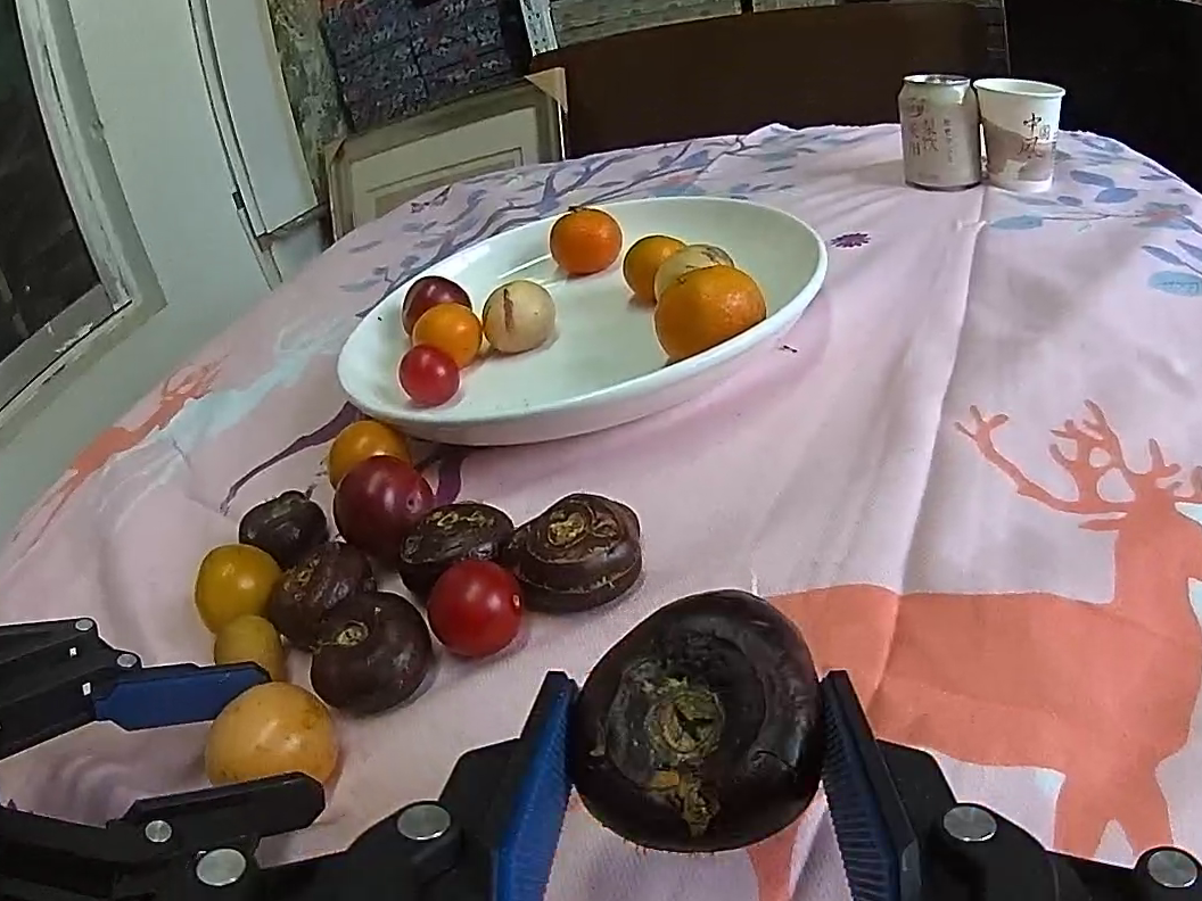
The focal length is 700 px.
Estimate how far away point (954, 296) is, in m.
0.33
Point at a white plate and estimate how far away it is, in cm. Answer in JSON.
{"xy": [571, 403], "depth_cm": 24.5}
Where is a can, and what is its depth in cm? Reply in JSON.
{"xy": [938, 110], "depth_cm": 44.6}
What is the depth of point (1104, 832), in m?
0.13
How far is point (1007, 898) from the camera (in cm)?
6.1
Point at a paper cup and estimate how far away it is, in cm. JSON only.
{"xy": [1021, 110], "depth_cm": 41.4}
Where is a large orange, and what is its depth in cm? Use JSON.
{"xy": [710, 305], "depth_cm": 27.1}
